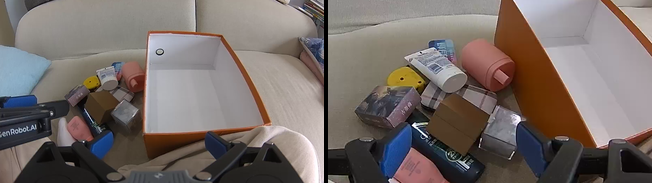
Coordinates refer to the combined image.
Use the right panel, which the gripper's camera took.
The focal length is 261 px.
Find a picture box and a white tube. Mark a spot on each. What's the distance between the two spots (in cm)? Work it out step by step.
Picture box: pixel (388, 106), depth ≈ 31.4 cm
White tube: pixel (437, 69), depth ≈ 38.4 cm
Offset in the image plane ≈ 7.0 cm
Depth offset = 38.4 - 31.4 = 7.0 cm
Distance = sqrt(offset in the image plane^2 + depth offset^2) = sqrt(7.0^2 + 7.0^2) = 9.9 cm
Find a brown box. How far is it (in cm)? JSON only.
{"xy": [458, 123], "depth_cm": 30.8}
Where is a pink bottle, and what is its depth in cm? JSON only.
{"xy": [423, 173], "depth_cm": 28.5}
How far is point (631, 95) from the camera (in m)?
0.390
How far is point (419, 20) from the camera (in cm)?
57.1
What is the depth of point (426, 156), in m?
0.308
